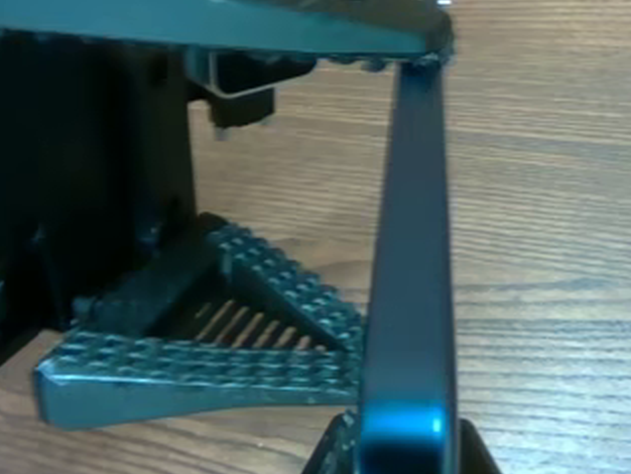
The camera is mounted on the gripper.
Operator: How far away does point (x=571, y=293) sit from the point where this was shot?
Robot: 359 mm
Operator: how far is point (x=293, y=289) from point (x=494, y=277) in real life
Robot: 235 mm
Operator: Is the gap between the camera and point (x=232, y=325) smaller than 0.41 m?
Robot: yes
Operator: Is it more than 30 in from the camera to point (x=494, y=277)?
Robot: no
